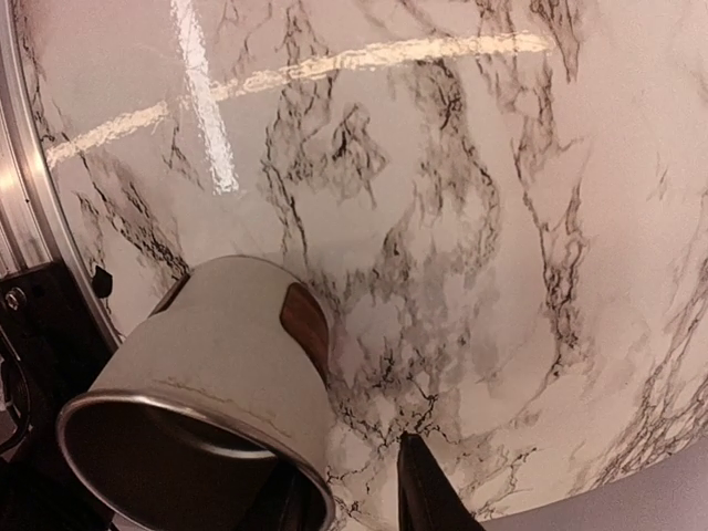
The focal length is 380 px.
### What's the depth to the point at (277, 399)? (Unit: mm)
85 mm

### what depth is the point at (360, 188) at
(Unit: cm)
13.2 cm

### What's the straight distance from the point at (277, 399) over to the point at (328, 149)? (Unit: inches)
3.2 in

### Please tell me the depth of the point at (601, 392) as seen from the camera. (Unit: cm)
17.7 cm

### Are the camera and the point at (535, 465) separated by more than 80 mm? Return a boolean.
true

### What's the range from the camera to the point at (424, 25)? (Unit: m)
0.107 m

